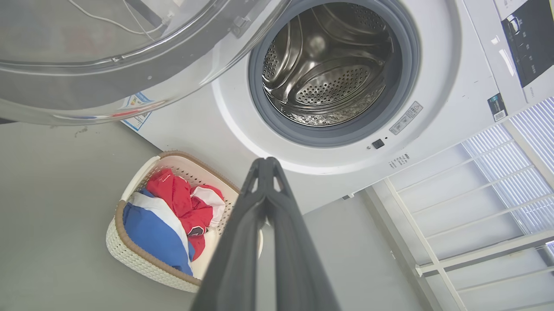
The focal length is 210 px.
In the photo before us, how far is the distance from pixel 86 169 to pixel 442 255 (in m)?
2.26

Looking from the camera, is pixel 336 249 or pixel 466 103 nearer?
pixel 466 103

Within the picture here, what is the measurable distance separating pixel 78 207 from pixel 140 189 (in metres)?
0.13

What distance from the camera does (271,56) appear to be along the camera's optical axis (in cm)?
79.3

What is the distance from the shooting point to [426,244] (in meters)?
1.68

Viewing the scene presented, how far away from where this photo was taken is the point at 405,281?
4.982 ft

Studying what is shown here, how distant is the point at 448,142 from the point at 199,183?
0.61m

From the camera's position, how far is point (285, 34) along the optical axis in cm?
73.8

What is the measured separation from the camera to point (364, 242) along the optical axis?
135.4 centimetres

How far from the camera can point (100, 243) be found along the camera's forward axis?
0.41 m

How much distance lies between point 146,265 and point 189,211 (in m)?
0.15

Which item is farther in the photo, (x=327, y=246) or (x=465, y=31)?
(x=327, y=246)

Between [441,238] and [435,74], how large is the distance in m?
1.82

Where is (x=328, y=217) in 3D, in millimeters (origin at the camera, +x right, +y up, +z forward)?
(295, -390, 1188)

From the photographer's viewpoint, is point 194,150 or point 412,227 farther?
point 412,227

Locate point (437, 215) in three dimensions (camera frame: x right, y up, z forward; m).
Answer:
(1.314, -0.550, 1.677)

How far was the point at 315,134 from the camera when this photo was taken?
0.55 meters

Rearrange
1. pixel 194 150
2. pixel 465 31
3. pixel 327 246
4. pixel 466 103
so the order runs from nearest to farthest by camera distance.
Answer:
pixel 465 31 → pixel 466 103 → pixel 194 150 → pixel 327 246

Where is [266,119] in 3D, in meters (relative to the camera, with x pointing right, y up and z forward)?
(-0.021, 0.069, 0.517)

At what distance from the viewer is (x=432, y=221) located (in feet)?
5.58

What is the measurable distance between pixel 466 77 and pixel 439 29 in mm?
110

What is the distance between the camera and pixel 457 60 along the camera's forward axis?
15.00 inches

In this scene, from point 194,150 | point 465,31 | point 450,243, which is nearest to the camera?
point 465,31
